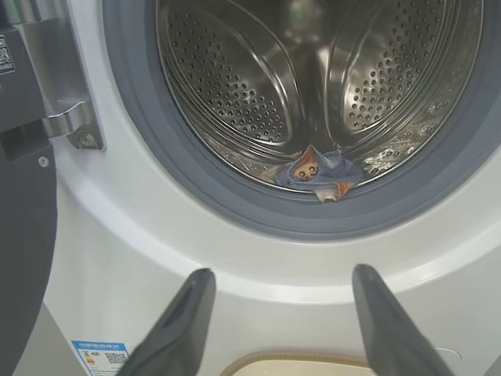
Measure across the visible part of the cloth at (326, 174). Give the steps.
True size ≈ 7.8 cm
Edges: (293, 162), (355, 185)
Size in the image = √((355 - 293)² + (185 - 162)²) = 66 px
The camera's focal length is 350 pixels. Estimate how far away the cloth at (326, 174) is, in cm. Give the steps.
Depth = focal length · true size / size in the image = 350 · 7.8 / 66 = 41.4 cm
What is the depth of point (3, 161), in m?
0.201
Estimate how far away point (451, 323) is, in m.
0.429
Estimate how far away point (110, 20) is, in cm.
22.7
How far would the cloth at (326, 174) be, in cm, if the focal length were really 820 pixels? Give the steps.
Depth = focal length · true size / size in the image = 820 · 7.8 / 66 = 96.9 cm
